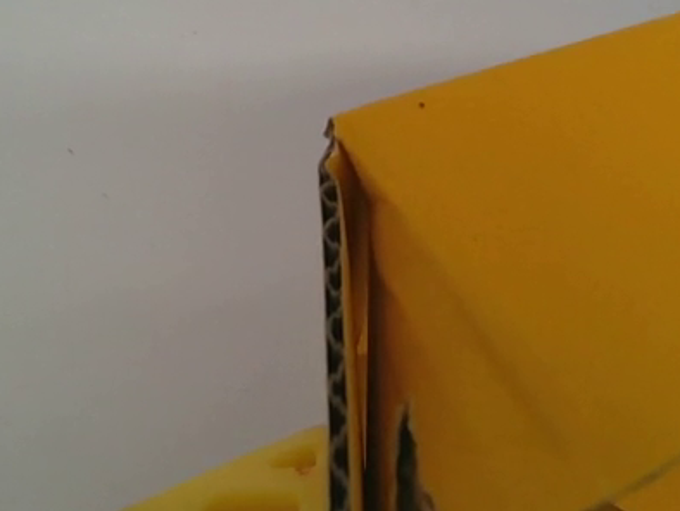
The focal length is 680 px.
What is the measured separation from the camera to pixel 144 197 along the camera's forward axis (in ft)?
0.820

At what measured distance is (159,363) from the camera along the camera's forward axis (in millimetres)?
219

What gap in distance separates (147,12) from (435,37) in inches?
5.46

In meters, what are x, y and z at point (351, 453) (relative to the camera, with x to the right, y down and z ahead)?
(0.001, 0.023, 0.082)

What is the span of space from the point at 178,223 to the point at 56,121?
0.066 metres

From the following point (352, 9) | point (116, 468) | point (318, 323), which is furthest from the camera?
point (352, 9)

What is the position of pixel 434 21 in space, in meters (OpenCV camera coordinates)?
(0.048, -0.120, 0.339)

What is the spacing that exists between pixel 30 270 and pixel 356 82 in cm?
15.8

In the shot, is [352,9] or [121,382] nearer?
[121,382]

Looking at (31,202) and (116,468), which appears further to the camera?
(31,202)

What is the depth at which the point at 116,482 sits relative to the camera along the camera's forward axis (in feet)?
0.652

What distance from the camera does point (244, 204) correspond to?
0.257 metres

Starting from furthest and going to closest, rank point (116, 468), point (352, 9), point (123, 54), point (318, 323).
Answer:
point (352, 9), point (123, 54), point (318, 323), point (116, 468)

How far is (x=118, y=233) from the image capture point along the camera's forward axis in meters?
0.240

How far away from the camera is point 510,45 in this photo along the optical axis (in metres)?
0.340

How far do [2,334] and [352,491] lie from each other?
0.575 ft

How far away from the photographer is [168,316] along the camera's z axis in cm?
22.8

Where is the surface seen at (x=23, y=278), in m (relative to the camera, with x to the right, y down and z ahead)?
(-0.103, 0.007, 0.225)

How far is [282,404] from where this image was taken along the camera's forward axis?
0.219m

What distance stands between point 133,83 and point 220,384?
0.441ft

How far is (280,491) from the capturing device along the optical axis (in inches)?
2.90
